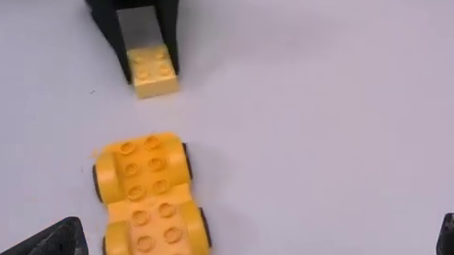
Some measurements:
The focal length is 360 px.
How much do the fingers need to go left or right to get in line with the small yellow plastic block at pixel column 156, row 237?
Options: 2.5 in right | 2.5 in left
2.5 in left
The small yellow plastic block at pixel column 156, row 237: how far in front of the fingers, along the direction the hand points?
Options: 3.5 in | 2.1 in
3.5 in
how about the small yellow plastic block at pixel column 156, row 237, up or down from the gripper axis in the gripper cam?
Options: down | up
down
